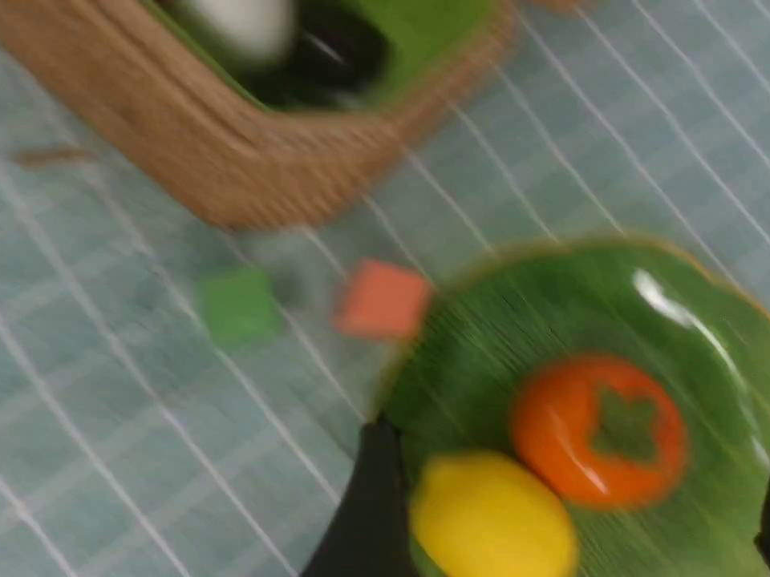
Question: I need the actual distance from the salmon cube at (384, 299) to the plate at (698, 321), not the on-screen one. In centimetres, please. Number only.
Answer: 18.4

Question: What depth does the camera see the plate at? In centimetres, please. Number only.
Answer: 41.3

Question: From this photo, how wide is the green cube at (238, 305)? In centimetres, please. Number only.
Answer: 4.0

